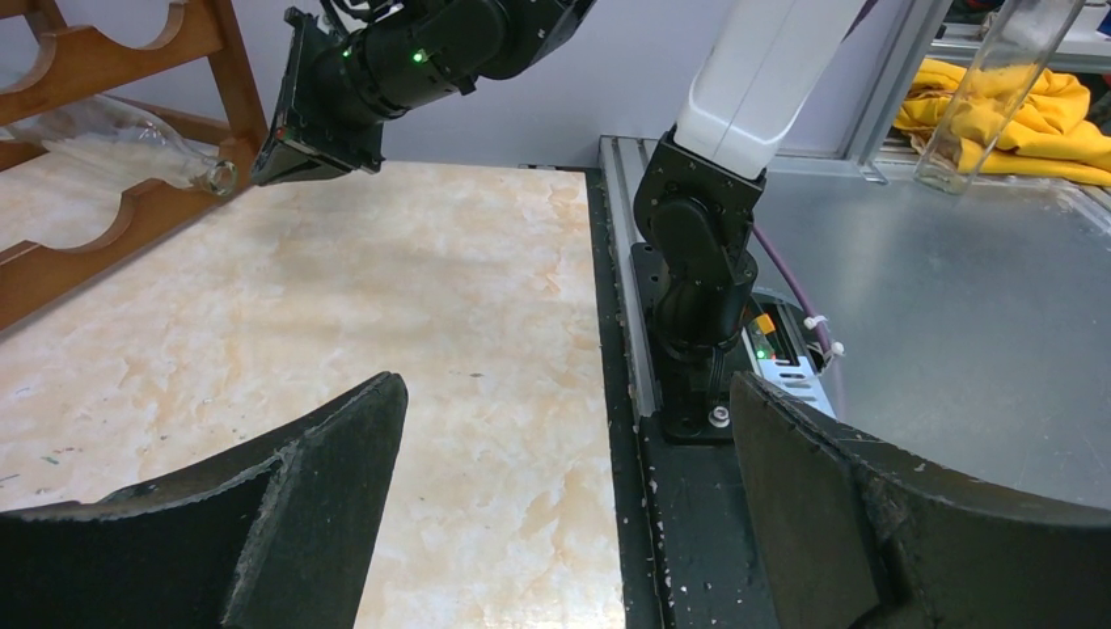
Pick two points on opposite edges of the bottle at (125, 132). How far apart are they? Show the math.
Actual size ≈ 6.8 cm
Opposite edges: (112, 174), (134, 106)
Apparent size = √((134 − 112)² + (174 − 106)²) = 71 px
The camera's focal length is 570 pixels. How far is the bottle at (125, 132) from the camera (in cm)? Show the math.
Distance from the camera = focal length × actual size / apparent size = 570 × 6.8 / 71 = 54.6 cm
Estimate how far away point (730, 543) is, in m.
0.300
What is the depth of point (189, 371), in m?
0.358
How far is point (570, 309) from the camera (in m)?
0.433
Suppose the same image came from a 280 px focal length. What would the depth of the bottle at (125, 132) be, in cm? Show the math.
Distance from the camera = focal length × actual size / apparent size = 280 × 6.8 / 71 = 26.8 cm
